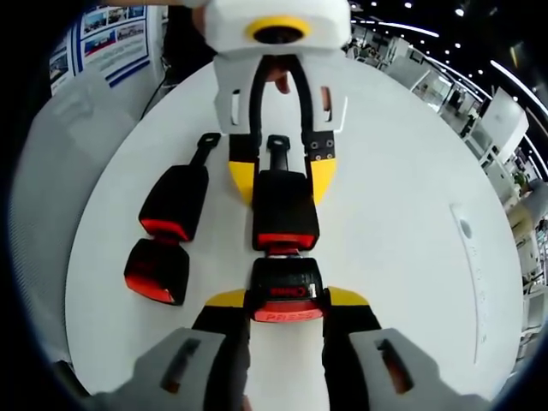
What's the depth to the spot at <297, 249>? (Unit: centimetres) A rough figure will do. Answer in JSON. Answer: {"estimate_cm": 14}
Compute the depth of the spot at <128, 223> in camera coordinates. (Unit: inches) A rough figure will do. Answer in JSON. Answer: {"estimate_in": 6}
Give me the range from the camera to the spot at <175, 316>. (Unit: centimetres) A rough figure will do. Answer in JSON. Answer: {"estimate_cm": 11}
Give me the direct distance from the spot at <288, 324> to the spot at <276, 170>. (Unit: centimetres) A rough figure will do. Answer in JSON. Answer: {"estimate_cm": 13}
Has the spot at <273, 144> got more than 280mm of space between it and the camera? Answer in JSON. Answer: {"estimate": false}
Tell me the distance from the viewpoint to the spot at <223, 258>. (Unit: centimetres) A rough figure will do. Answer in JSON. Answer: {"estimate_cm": 14}
